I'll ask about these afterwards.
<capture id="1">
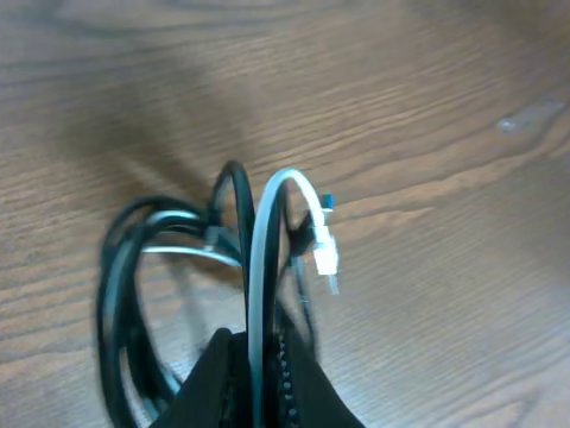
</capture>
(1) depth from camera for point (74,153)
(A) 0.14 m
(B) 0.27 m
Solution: B
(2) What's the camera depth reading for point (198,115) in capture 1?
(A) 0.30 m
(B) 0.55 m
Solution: A
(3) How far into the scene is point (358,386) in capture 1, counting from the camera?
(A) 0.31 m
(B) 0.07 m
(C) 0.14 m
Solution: A
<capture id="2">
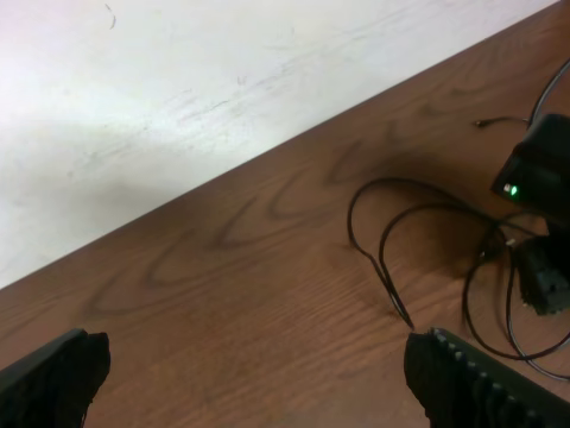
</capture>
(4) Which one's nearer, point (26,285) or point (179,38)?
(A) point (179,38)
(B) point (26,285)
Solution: A
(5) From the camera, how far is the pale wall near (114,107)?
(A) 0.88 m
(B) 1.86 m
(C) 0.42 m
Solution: C
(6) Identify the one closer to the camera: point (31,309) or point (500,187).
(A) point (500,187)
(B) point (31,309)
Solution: A
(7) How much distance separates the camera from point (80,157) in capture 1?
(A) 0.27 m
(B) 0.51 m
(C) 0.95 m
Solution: A
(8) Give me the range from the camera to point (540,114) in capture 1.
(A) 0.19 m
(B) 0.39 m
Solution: B
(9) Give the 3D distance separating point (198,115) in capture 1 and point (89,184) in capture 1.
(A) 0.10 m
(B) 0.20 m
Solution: A
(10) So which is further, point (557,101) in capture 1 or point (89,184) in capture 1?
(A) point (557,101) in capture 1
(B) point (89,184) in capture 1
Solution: A
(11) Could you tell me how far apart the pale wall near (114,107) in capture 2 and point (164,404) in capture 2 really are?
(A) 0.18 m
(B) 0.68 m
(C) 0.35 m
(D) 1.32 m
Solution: C
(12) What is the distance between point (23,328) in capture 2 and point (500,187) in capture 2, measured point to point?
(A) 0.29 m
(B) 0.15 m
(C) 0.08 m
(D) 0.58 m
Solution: D
